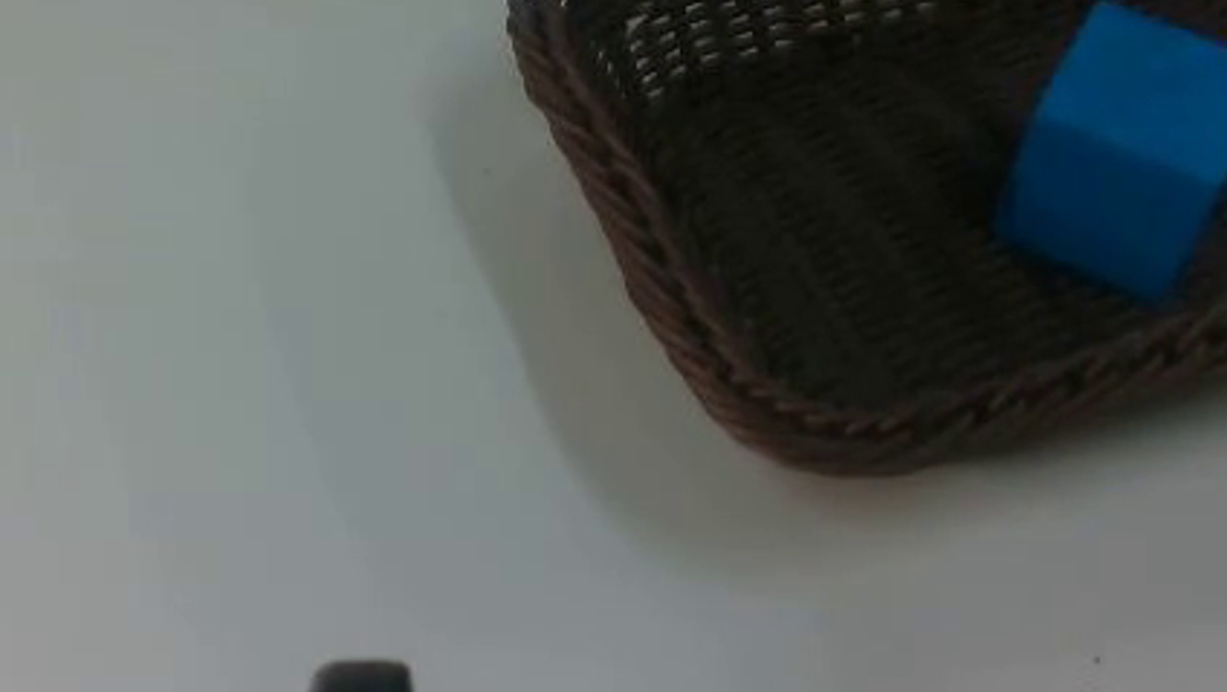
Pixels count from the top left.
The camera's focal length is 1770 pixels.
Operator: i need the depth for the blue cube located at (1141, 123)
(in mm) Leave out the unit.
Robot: 456
